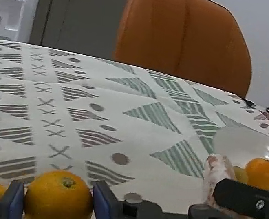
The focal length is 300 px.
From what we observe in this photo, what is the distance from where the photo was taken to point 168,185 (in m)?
0.291

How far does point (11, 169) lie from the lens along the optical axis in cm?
22.5

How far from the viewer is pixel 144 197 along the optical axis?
0.874 feet

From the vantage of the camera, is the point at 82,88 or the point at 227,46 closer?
the point at 82,88

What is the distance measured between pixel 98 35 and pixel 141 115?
1.417 metres

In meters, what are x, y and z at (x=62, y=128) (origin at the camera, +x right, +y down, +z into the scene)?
(-0.071, 0.019, 0.295)

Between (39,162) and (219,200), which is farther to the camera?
(39,162)

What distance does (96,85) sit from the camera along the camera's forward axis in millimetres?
415

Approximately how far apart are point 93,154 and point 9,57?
0.220m

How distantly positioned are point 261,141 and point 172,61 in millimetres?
488

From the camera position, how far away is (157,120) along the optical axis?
39.6cm

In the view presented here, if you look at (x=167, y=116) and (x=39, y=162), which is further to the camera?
(x=167, y=116)

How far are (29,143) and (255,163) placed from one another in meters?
0.252

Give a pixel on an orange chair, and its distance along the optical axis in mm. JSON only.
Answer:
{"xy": [183, 38], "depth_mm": 851}

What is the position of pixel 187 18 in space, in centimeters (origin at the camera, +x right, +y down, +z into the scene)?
(16.0, -25.5, 84.1)

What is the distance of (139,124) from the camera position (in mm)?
367

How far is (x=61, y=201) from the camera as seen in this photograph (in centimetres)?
12.3

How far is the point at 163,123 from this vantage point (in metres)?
0.393
